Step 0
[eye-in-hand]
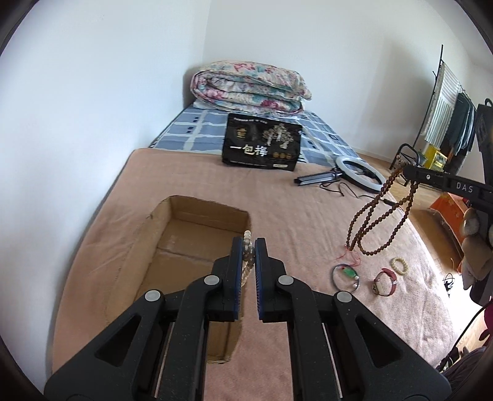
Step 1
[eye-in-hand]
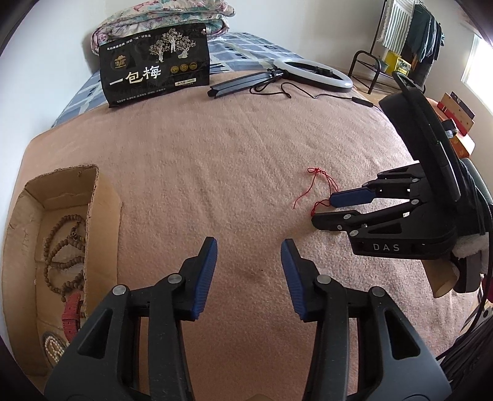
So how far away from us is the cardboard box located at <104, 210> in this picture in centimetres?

About 14.1 centimeters.

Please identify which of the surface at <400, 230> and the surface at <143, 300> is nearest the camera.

The surface at <143, 300>.

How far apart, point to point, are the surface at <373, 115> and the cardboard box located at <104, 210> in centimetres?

About 55.2 centimeters.

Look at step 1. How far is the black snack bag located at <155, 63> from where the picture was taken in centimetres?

About 28.7 centimeters.

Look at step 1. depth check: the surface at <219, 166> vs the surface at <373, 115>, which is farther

The surface at <373, 115>.

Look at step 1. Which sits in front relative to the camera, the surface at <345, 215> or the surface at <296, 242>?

The surface at <345, 215>.

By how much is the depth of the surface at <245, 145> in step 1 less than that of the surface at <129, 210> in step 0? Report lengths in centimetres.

11.5 centimeters.

